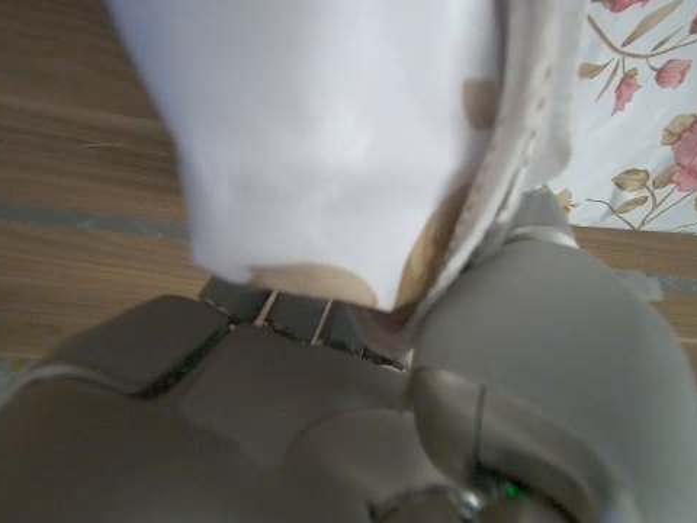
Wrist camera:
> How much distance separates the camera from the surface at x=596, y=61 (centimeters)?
Approximately 16.3 centimeters.
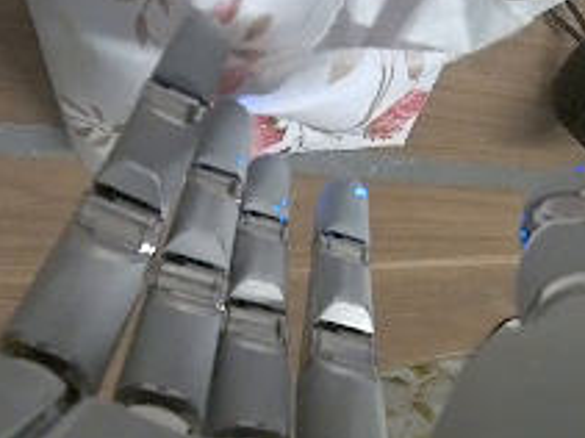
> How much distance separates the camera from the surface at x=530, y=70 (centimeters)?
Approximately 43.8 centimeters.
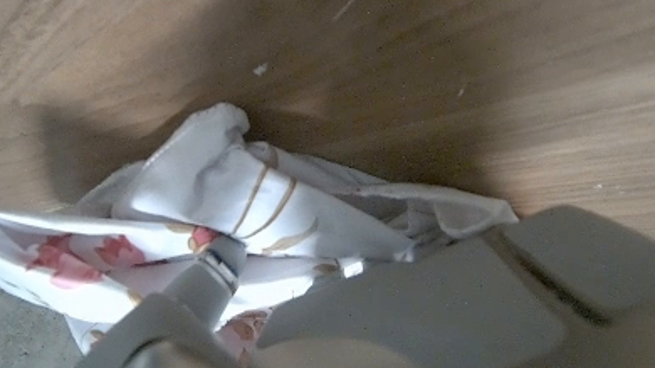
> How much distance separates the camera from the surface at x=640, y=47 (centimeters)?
Approximately 10.2 centimeters.
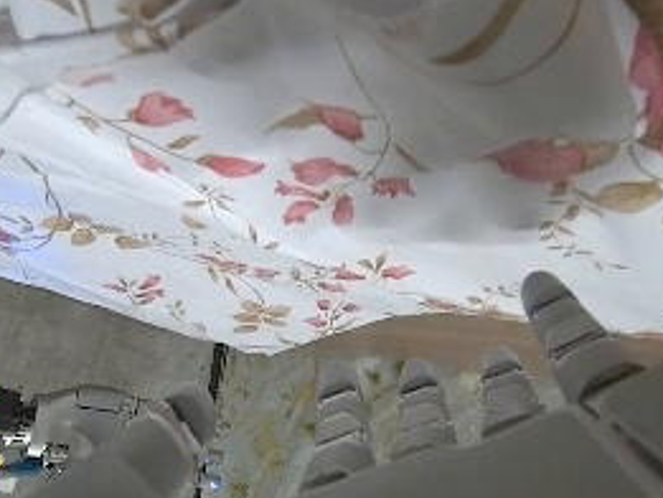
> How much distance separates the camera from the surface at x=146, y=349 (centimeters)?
Approximately 107.4 centimeters.
